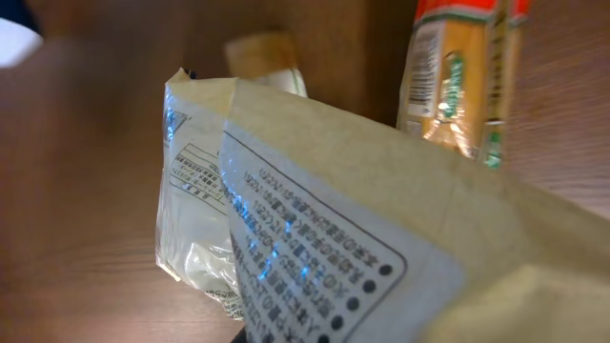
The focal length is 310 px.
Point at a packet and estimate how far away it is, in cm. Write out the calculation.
Position in the image: (456, 87)
Opposite edges: (407, 65), (511, 83)
Size in pixels = √((511 − 407)² + (83 − 65)²) = 106 px
Real size ≈ 5.4 cm
Distance = focal length × real size ÷ size in pixels = 310 × 5.4 ÷ 106 = 15.8 cm
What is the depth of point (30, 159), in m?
0.401
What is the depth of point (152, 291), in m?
0.362
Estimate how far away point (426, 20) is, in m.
0.157
